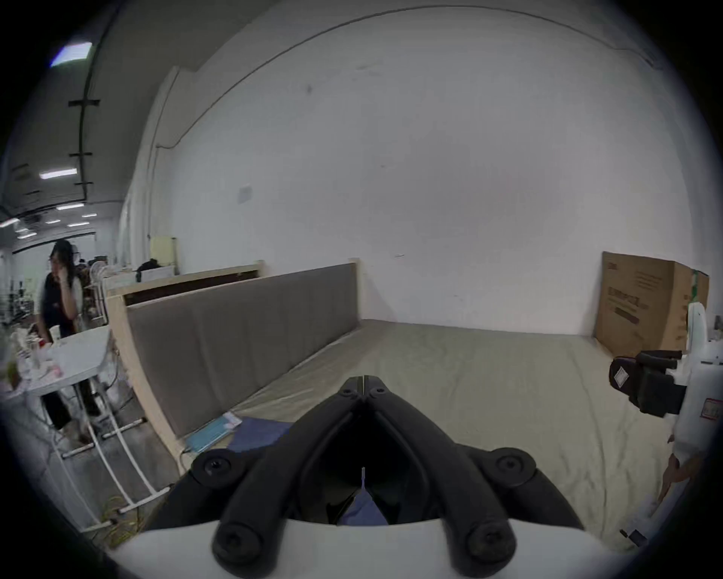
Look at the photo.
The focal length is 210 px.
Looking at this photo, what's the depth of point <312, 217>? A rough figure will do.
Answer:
54 inches
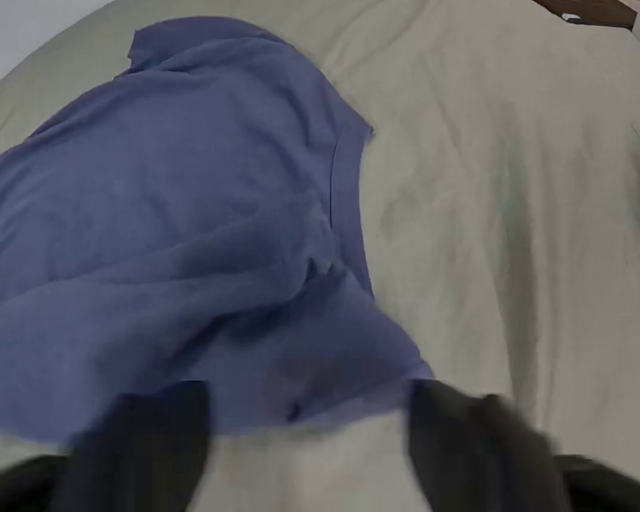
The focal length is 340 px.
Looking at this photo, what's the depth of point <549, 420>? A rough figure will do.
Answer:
5 inches
